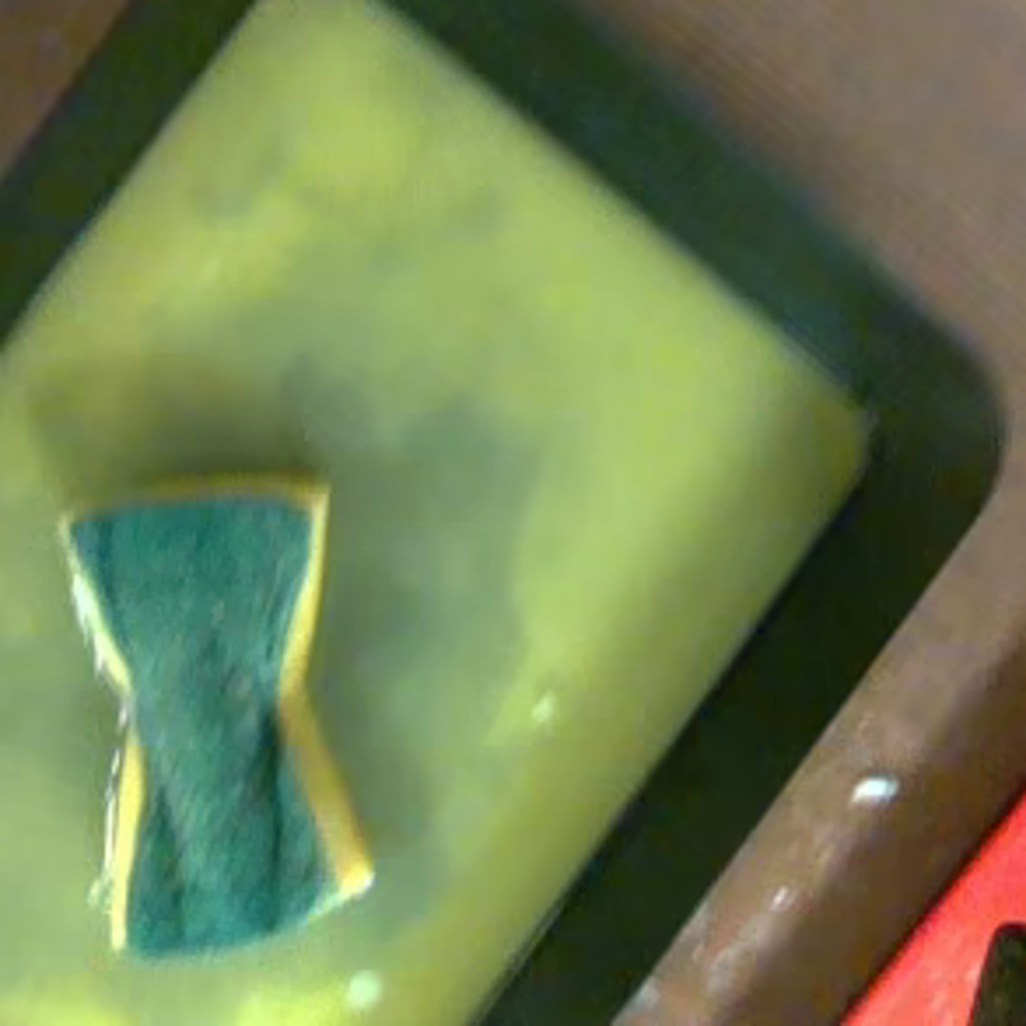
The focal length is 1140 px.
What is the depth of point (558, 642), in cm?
26.2
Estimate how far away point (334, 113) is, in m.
0.243
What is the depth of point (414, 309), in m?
0.250
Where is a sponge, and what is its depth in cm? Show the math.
Position in the image: (197, 558)
Edge pixels: (190, 484), (245, 939)
Span in pixels = √((245 − 190)² + (939 − 484)²) = 458 px
True span ≈ 9.1 cm
Distance = focal length × true span ÷ span in pixels = 1140 × 9.1 ÷ 458 = 22.7 cm
